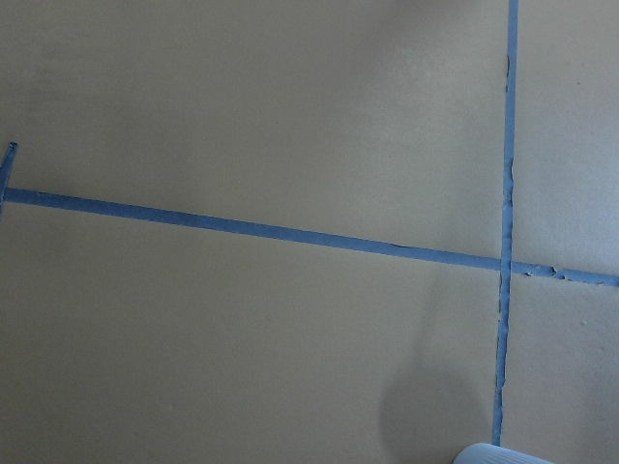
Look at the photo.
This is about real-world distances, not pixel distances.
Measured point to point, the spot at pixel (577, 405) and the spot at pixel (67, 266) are 432 millimeters apart.
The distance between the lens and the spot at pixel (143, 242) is 336 millimeters.
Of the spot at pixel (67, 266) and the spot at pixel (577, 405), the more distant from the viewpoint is the spot at pixel (577, 405).
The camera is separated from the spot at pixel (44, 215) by 324 millimeters.
